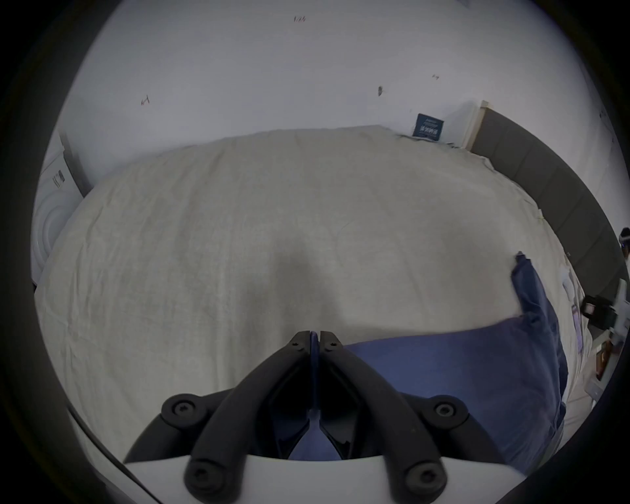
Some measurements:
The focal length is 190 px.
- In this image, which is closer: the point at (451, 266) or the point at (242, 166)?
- the point at (451, 266)
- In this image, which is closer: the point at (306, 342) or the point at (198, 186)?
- the point at (306, 342)
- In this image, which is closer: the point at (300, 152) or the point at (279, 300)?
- the point at (279, 300)
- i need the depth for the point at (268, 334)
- 17.0 centimetres
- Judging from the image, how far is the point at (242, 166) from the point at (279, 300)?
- 33.2 centimetres
